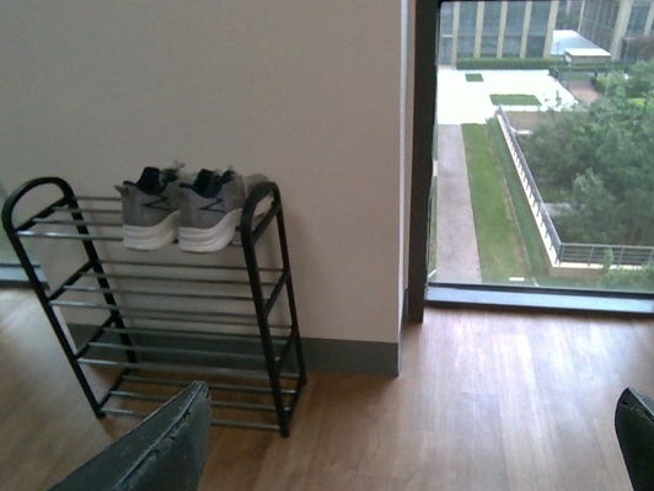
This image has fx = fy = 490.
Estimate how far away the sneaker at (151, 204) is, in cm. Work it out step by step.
Real size ≈ 13.8 cm
Edges: (147, 167), (157, 248)
Size in the image = √((157 - 147)² + (248 - 167)²) = 82 px
Depth = focal length × real size / size in the image = 490 × 13.8 / 82 = 82.5 cm
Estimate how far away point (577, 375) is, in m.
1.236
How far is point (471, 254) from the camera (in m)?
1.379
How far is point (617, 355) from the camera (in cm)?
129.5
